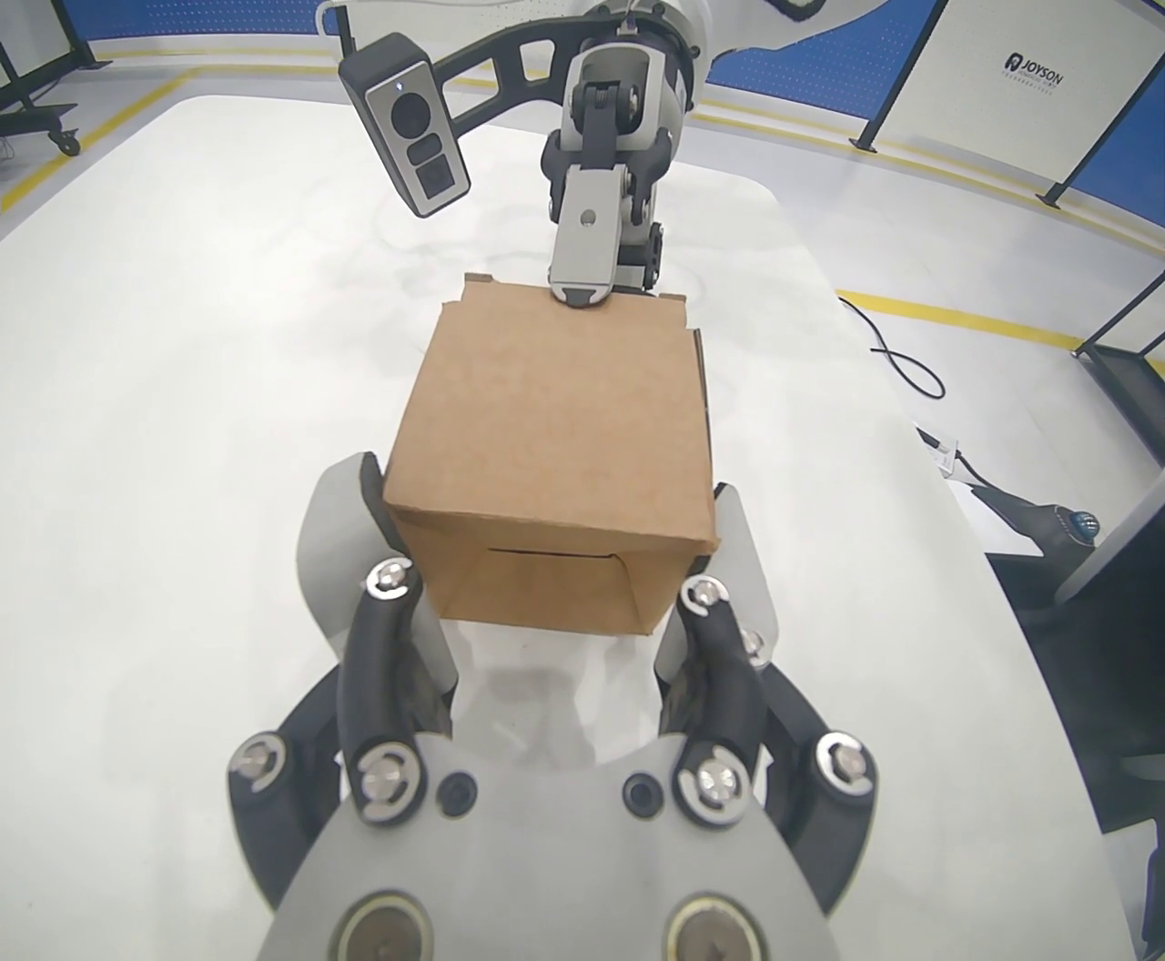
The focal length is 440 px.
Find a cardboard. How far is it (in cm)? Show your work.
Pixel: (548, 485)
Edges: (396, 438), (711, 476)
Size in the image = √((711 - 396)² + (476 - 438)²) = 317 px
Real size ≈ 8.0 cm
Depth = focal length × real size / size in the image = 440 × 8.0 / 317 = 11.1 cm
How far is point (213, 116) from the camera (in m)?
0.36
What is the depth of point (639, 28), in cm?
18.5
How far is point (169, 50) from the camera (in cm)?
202.8
